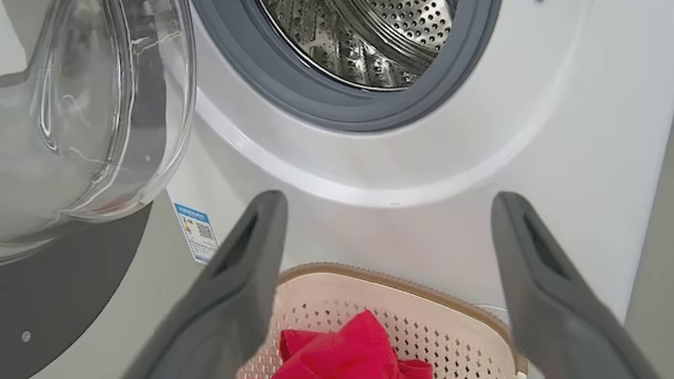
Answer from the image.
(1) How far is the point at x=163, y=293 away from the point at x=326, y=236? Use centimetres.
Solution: roughly 31.0 centimetres
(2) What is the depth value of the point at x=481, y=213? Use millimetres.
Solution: roughly 455 millimetres
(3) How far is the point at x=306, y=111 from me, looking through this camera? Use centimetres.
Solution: roughly 51.7 centimetres
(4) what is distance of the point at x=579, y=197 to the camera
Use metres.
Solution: roughly 0.393 metres
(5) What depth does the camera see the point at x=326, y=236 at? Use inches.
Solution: roughly 23.4 inches
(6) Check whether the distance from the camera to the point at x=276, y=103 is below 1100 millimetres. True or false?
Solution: true
